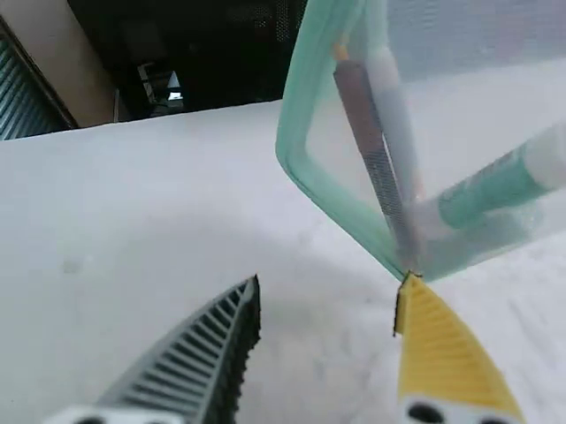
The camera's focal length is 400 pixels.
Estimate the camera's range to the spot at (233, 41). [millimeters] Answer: About 568 mm from the camera.
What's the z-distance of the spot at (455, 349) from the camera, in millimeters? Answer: Close to 96 mm.
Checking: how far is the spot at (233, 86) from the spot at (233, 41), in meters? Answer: I get 0.076 m.
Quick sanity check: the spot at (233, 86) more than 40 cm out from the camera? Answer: Yes.
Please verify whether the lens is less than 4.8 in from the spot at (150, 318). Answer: No.
